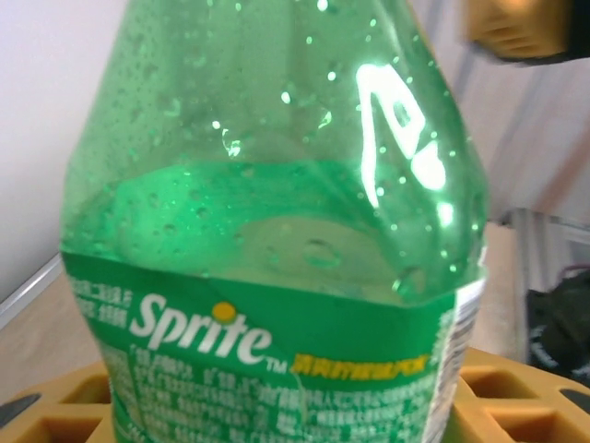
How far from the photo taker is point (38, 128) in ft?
1.91

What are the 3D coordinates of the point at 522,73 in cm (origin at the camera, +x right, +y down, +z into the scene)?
(37.0, -23.3, 56.9)

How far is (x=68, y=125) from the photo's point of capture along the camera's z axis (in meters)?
0.63

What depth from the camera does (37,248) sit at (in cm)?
63.6

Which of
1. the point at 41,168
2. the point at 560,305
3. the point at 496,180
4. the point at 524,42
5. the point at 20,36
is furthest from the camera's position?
the point at 496,180

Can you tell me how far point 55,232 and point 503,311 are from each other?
785mm

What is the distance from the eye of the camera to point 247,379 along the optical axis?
0.109ft

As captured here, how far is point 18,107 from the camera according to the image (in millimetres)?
546

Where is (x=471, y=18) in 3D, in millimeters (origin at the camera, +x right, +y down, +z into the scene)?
(61, -68, 121)

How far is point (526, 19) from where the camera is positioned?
0.396 ft

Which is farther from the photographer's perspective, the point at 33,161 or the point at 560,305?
the point at 33,161

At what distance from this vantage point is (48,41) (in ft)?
1.84

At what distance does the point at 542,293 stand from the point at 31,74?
85.7cm

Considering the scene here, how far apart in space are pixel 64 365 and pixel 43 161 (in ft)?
1.12

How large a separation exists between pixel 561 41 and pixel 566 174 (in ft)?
2.06

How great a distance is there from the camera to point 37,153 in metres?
0.59

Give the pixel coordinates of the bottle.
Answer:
[276,232]

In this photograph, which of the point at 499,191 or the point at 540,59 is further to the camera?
the point at 499,191
